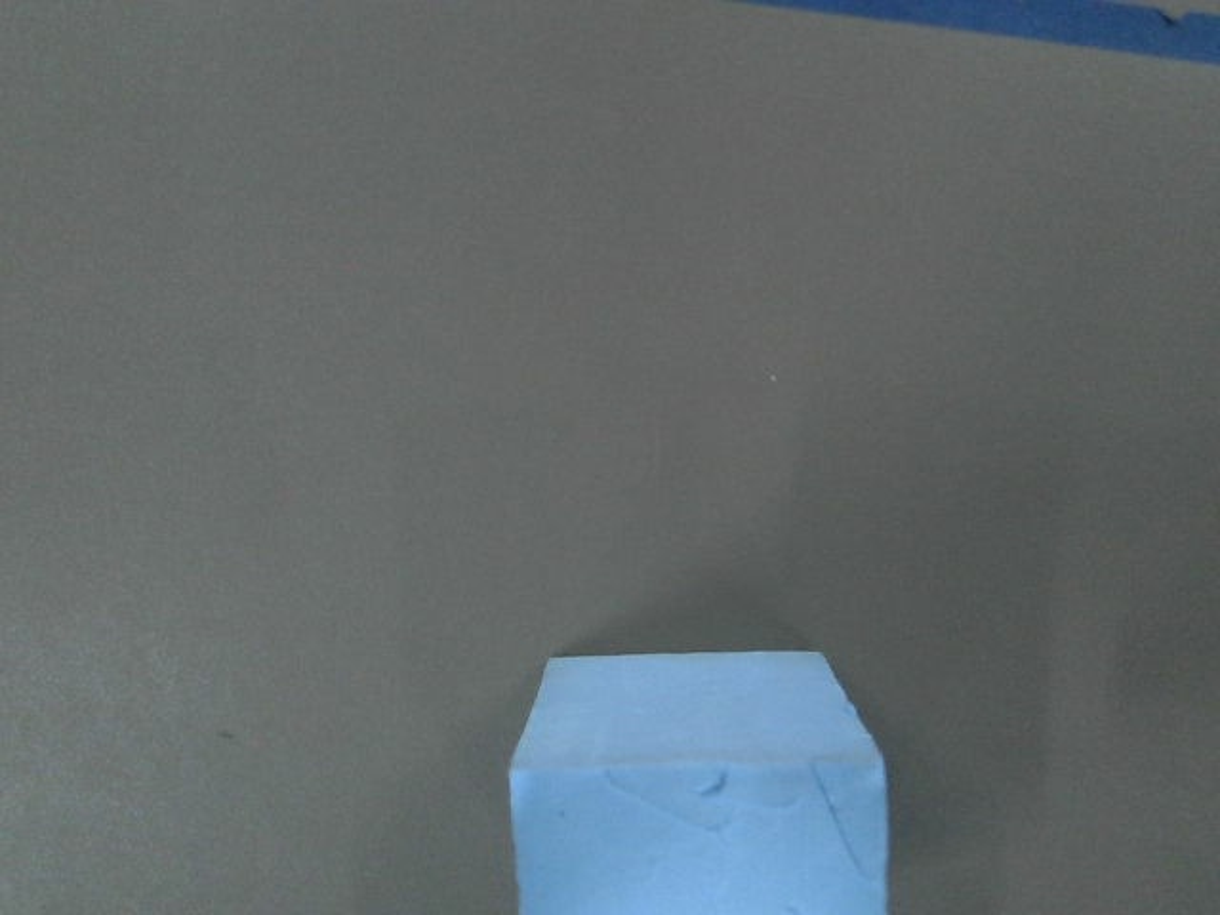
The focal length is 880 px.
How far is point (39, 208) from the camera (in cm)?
20.0
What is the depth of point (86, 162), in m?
0.20
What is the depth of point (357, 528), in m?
0.20
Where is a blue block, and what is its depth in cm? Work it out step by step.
Position in the image: (683, 782)
Opposite edges: (511, 783), (885, 783)
Size in the image = 885 - 511 = 374 px
Actual size ≈ 5.9 cm
Depth = focal length · actual size / size in the image = 880 · 5.9 / 374 = 13.9 cm
